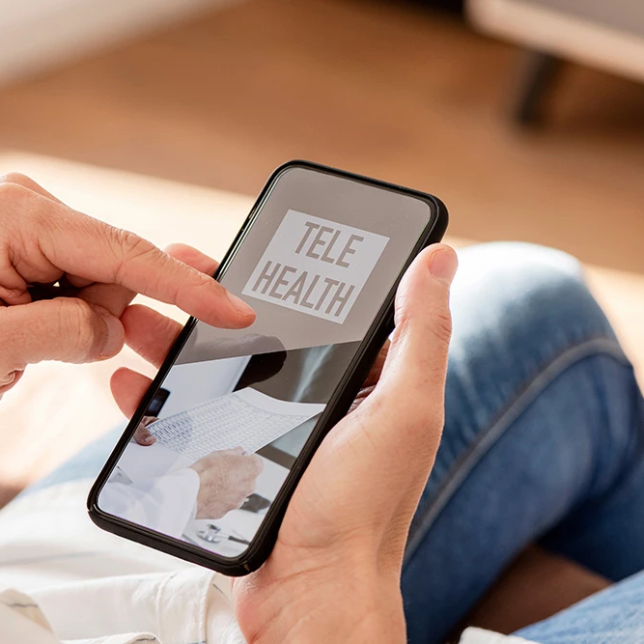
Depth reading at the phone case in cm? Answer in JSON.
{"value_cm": 50.8}
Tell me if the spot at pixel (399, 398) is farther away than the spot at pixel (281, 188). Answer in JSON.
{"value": false}
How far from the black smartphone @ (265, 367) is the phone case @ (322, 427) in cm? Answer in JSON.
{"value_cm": 3.8}
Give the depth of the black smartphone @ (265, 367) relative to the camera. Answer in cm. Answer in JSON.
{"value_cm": 53.5}
